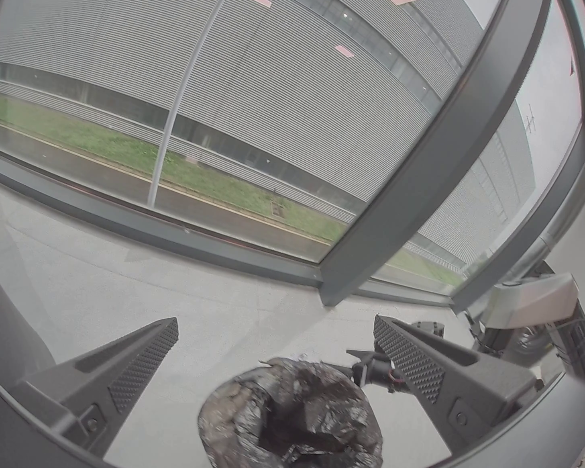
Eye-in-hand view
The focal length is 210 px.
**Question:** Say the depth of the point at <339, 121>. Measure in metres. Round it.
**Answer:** Approx. 0.50 metres

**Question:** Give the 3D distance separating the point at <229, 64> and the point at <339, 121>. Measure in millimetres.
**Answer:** Approx. 312 millimetres

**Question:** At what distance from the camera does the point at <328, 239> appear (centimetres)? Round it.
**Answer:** Approx. 77 centimetres

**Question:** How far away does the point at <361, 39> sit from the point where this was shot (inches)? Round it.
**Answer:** Approx. 15 inches

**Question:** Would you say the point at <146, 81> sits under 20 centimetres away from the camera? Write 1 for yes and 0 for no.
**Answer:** 0

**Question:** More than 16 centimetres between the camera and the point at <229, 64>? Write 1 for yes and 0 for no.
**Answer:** 1

